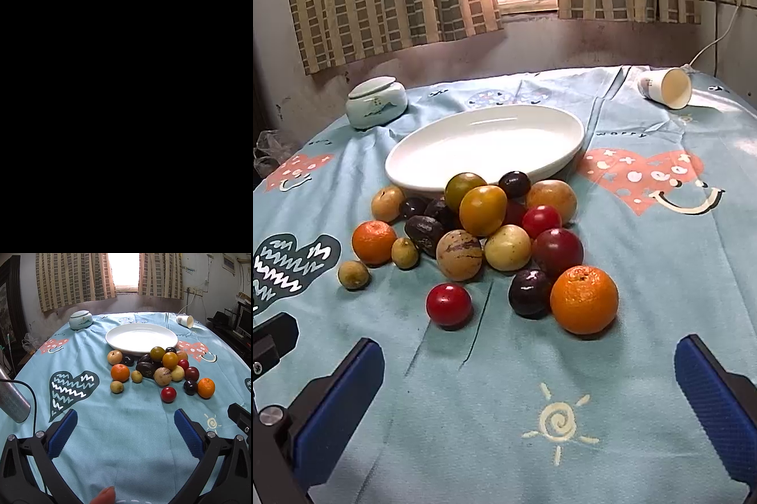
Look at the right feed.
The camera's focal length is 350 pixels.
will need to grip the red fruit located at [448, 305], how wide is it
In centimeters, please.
Just about 3.4 centimeters.
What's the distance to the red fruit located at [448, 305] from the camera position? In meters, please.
Looks like 0.239 meters.
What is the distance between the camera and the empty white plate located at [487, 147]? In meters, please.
The camera is 0.468 meters from the empty white plate located at [487, 147].
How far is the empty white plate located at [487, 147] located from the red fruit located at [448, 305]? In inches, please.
Close to 11.3 inches.
